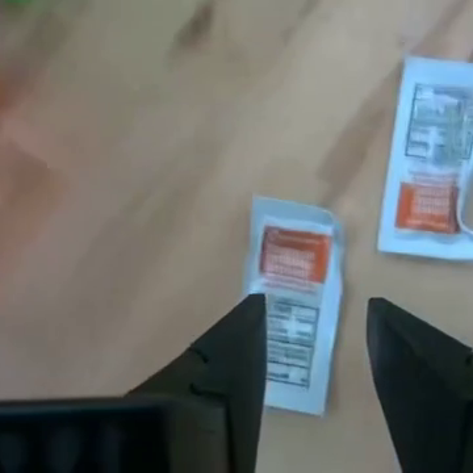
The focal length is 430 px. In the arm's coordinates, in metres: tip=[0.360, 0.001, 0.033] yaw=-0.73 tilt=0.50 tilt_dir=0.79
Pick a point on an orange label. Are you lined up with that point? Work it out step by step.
Orange label: at (294, 250)
Spot straight below the gripper: (312, 312)
Offset right in the picture ≈ -0.005 m
Offset up in the picture ≈ 0.019 m
Picture right, in the arm's axes = (cos(yaw), sin(yaw)) = (cos(-0.73), sin(-0.73)) = (0.745, -0.667)
Picture up, in the arm's axes = (-sin(yaw), cos(yaw)) = (0.667, 0.745)
Move = offset right × picture right + offset up × picture up = -0.005 × (0.745, -0.667) + 0.019 × (0.667, 0.745) = (0.009, 0.017) m
New position = tip + move = (0.360, 0.001) + (0.009, 0.017) = (0.369, 0.018) m
Length of the move = √(0.009² + 0.017²) = 0.019 m
Lined up (within 0.02 m)? 0.019 < 0.02, so yes
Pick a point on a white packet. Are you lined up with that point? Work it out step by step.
White packet: at (455, 92)
Spot straight below the gripper: (312, 312)
Offset right in the picture ≈ 0.046 m
Offset up in the picture ≈ 0.070 m
Picture right, in the arm's axes = (cos(yaw), sin(yaw)) = (cos(-0.73), sin(-0.73)) = (0.745, -0.667)
Picture up, in the arm's axes = (-sin(yaw), cos(yaw)) = (0.667, 0.745)
Move = offset right × picture right + offset up × picture up = 0.046 × (0.745, -0.667) + 0.070 × (0.667, 0.745) = (0.081, 0.021) m
New position = tip + move = (0.360, 0.001) + (0.081, 0.021) = (0.441, 0.022) m
Length of the move = √(0.081² + 0.021²) = 0.084 m
Lined up (within 0.02 m)? 0.084 ≥ 0.02, so no
